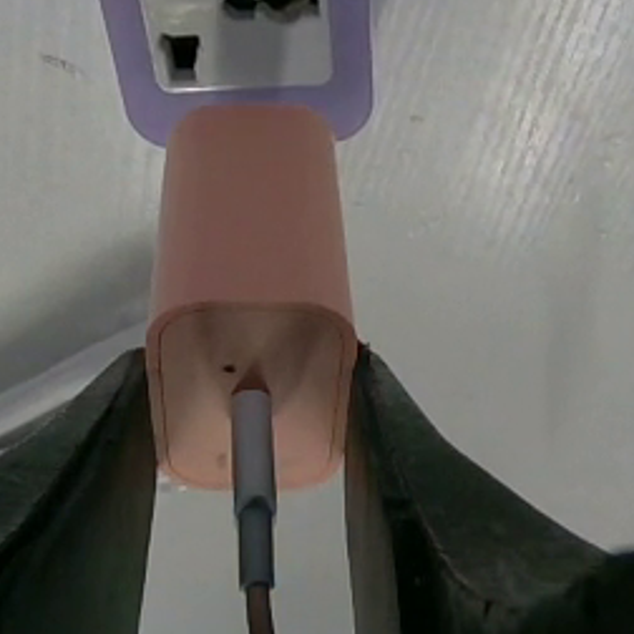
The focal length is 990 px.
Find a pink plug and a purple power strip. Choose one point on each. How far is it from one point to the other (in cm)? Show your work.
Pink plug: pixel (252, 280), depth ~ 13.1 cm
Purple power strip: pixel (343, 99), depth ~ 19.0 cm
Difference in the image plane ~ 3.7 cm
Depth difference = 19.0 - 13.1 = 5.9 cm
Straight-line distance = sqrt(difference in the image plane**2 + depth difference**2) = sqrt(3.7**2 + 5.9**2) = 7.0 cm
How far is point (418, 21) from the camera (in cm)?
21.2
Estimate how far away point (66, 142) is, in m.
0.237
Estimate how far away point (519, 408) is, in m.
0.295
